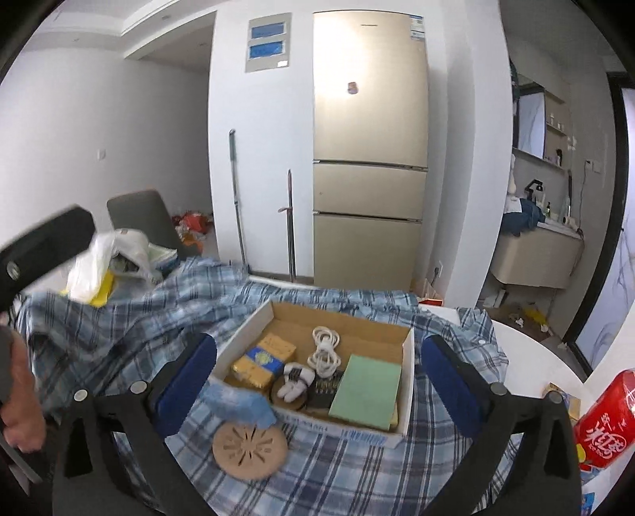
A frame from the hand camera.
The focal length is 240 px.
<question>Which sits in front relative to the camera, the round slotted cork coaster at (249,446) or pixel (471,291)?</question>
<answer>I'd say the round slotted cork coaster at (249,446).</answer>
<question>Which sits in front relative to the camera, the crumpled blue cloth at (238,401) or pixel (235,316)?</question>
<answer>I'd say the crumpled blue cloth at (238,401).</answer>
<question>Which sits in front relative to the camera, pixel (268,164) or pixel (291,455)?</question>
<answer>I'd say pixel (291,455).</answer>
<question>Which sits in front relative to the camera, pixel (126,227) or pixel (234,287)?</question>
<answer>I'd say pixel (234,287).</answer>
